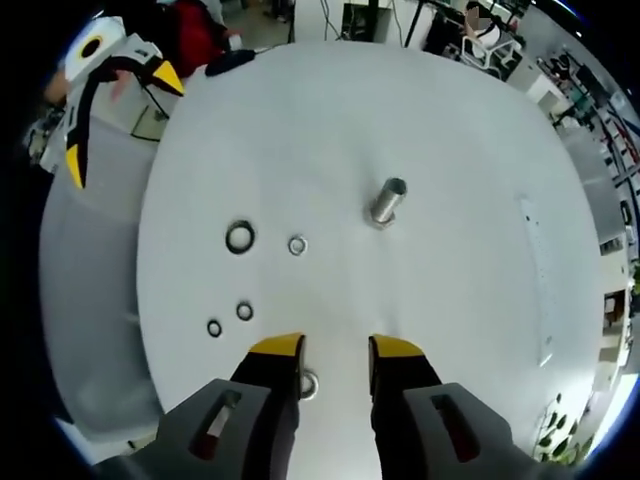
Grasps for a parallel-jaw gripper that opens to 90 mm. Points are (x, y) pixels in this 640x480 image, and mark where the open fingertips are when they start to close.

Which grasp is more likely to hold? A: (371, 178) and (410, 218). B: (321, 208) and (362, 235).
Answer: A

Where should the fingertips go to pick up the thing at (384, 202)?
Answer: [[367, 188], [404, 216]]

